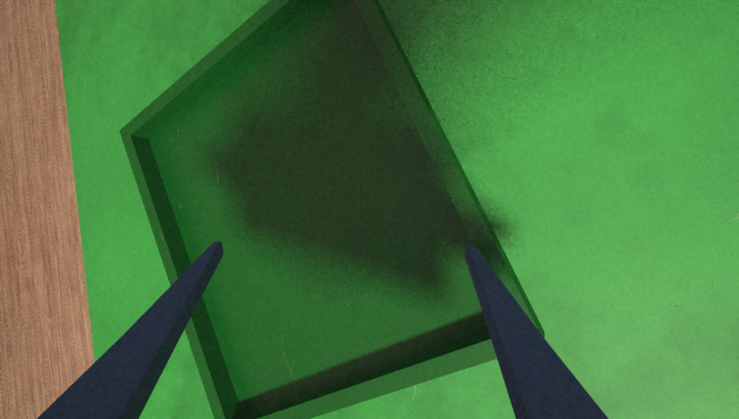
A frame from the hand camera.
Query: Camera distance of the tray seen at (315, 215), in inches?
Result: 7.4 inches
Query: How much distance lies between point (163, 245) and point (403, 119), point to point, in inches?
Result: 5.7 inches
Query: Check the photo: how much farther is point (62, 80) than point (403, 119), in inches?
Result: 47.6 inches
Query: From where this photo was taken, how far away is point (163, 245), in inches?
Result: 8.4 inches
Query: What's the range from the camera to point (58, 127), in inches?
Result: 54.6 inches
